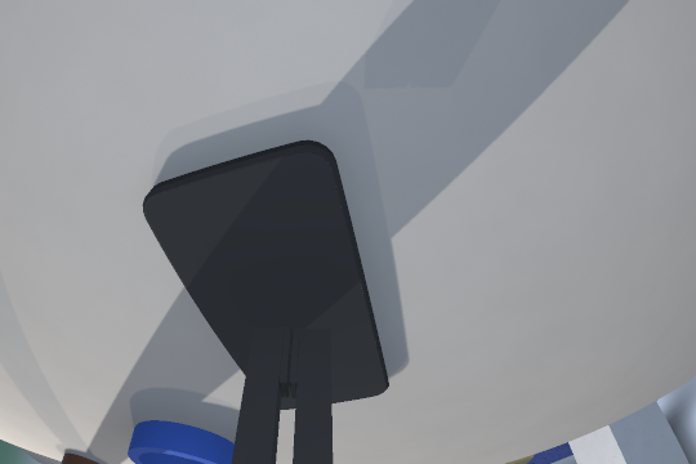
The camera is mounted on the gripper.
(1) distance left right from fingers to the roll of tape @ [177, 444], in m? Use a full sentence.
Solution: Centering the tool tip on the roll of tape @ [177, 444] calls for a sideways translation of 0.097 metres to the left.
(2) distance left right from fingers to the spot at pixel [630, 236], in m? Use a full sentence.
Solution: Centering the tool tip on the spot at pixel [630, 236] calls for a sideways translation of 0.178 metres to the right.
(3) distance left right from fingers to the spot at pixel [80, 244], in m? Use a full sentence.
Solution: Centering the tool tip on the spot at pixel [80, 244] calls for a sideways translation of 0.098 metres to the left.
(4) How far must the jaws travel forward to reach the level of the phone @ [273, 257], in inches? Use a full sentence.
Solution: Along the tool axis, the phone @ [273, 257] sits beyond the tool tip by 0.9 inches.
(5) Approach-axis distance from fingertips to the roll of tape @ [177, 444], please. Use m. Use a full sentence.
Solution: Moving straight along its axis, the tool tip reaches the level of the roll of tape @ [177, 444] after 0.012 metres.
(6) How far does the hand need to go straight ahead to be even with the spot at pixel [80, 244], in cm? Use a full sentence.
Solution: Ignoring sideways offset, the spot at pixel [80, 244] is ahead of the fingertips along the tool axis by 2.8 centimetres.
